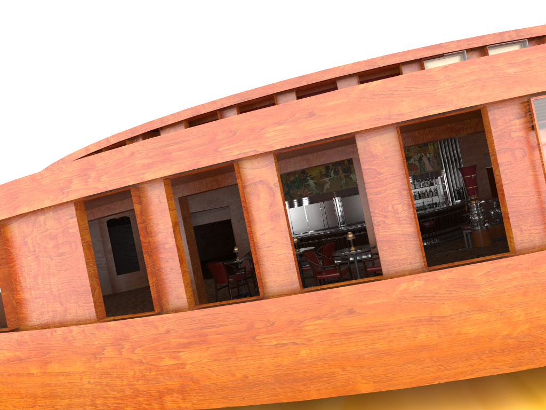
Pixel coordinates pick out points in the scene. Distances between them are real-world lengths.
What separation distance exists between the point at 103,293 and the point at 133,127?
26.4ft

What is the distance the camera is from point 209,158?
4917 mm

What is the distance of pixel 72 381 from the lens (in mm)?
5741

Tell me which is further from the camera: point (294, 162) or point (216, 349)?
point (294, 162)

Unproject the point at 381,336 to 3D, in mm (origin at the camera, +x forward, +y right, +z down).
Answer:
(4598, 1055, 1214)

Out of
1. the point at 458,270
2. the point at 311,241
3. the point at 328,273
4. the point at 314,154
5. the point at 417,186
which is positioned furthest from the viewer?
the point at 417,186

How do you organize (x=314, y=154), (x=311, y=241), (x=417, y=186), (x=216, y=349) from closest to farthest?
(x=216, y=349), (x=314, y=154), (x=311, y=241), (x=417, y=186)

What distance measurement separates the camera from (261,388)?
488cm

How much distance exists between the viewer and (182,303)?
17.5 feet

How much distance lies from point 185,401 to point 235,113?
4.64 meters

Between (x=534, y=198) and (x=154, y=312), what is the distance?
418 centimetres

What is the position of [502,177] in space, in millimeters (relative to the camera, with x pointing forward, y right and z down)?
(4659, 2257, -335)

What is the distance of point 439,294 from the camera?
452cm

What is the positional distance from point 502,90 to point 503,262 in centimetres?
162

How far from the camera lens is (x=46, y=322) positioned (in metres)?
6.20

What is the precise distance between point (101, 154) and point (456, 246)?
411 inches

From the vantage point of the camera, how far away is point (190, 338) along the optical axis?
200 inches

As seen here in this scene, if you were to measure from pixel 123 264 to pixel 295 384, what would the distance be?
72.1ft

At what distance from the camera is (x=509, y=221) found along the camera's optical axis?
14.8ft

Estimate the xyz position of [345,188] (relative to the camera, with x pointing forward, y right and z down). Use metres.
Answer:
(16.69, 2.55, -0.82)

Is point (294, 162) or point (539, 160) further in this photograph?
point (294, 162)

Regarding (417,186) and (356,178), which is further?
(417,186)

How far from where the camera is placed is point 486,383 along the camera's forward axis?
5.34 meters
